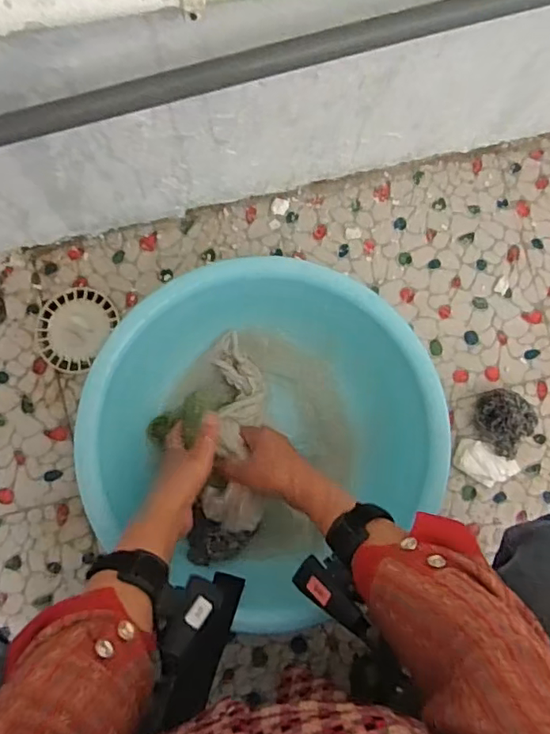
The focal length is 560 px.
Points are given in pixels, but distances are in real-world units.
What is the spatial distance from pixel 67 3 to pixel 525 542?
18.05 inches

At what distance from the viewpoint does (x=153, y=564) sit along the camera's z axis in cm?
43.5

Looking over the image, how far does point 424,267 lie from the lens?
0.70 m

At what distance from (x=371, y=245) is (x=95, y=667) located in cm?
54.5

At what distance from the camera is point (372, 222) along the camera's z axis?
0.70m

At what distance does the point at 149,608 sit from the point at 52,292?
0.41 m

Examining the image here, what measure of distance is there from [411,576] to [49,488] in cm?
44.1

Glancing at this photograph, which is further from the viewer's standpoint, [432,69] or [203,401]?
[203,401]

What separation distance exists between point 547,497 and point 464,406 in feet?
0.49

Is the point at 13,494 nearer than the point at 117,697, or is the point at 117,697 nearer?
the point at 117,697

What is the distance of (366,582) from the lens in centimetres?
41.6

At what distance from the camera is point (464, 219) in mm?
713

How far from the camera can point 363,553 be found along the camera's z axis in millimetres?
425

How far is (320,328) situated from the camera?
63.2cm

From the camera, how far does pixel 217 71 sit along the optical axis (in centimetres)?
40.5

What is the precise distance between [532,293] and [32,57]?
593 mm

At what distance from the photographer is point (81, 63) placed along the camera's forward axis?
41.4 cm

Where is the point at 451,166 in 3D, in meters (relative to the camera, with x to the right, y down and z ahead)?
(0.226, -0.255, 0.721)

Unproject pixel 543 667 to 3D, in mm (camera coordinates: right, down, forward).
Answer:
(149, 167, 302)

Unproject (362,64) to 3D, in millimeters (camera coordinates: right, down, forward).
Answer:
(76, -262, 494)

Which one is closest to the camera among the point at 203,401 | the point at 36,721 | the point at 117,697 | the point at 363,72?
the point at 36,721

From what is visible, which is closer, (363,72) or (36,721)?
(36,721)

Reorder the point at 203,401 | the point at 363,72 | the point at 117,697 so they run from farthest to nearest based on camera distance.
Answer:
1. the point at 203,401
2. the point at 363,72
3. the point at 117,697
